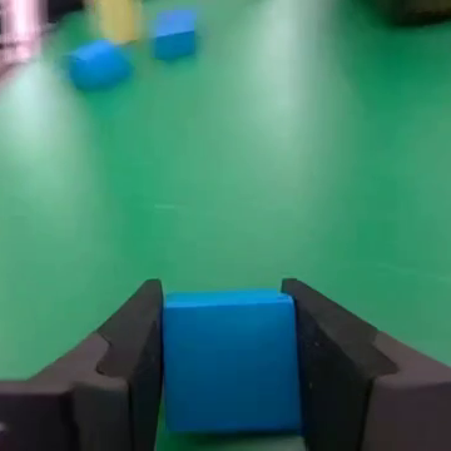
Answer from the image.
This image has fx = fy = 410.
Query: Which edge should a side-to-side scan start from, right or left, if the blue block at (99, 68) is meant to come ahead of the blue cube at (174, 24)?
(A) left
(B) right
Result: A
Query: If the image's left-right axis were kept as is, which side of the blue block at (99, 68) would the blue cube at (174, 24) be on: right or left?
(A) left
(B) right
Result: B
